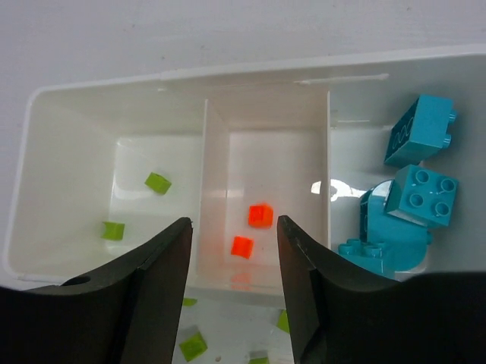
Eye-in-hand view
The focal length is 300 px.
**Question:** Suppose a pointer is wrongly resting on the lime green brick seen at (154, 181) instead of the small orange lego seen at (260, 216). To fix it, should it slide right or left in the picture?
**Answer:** right

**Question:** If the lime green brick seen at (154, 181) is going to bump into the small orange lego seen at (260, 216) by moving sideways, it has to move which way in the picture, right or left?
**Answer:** right

